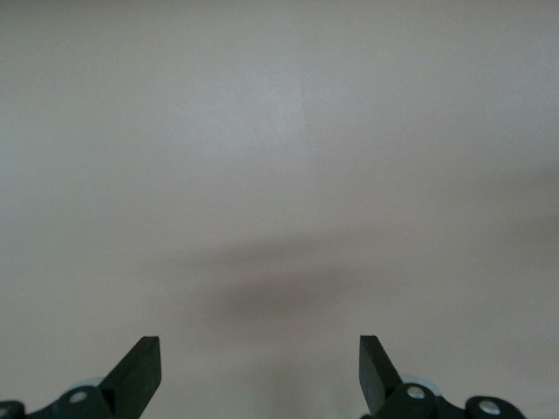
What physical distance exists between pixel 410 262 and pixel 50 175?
2.104 ft

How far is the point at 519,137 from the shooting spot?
0.58 meters

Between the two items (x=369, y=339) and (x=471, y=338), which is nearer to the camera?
(x=369, y=339)

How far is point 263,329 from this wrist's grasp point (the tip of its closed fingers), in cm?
47.7

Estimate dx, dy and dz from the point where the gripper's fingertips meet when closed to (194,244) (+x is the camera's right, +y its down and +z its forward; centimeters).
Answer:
(-14.3, -0.7, 42.7)

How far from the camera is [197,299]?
0.61m

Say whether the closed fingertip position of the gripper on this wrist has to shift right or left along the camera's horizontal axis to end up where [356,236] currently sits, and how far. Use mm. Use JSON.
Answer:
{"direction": "right", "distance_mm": 141}

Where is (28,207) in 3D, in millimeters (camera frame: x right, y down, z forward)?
(-433, -10, 573)

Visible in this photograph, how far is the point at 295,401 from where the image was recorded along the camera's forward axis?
2.098 feet

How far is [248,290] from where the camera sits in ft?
1.99

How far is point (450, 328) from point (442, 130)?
36.2 cm

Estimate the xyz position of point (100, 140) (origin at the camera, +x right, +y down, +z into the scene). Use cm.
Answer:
(-30.4, -12.1, 56.0)

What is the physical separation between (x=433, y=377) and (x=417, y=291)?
17.9 cm

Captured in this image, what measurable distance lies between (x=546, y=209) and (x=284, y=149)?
478 millimetres

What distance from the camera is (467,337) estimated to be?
629 mm

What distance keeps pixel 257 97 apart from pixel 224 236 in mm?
240

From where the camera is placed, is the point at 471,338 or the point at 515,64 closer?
the point at 515,64

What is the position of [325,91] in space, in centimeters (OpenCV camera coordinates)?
(7.1, -20.2, 55.7)

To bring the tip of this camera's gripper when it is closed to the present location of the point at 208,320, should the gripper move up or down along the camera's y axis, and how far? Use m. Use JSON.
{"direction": "down", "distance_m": 0.133}

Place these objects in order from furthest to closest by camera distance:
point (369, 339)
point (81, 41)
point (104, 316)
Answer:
1. point (104, 316)
2. point (81, 41)
3. point (369, 339)

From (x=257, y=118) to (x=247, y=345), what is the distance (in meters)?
0.41

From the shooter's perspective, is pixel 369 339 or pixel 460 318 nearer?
pixel 369 339

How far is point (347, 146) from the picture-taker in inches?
22.51

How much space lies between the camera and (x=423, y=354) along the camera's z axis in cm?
63.2

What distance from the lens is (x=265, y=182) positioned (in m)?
0.58

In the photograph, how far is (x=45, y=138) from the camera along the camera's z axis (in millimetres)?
556

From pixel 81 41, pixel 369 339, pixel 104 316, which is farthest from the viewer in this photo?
pixel 104 316
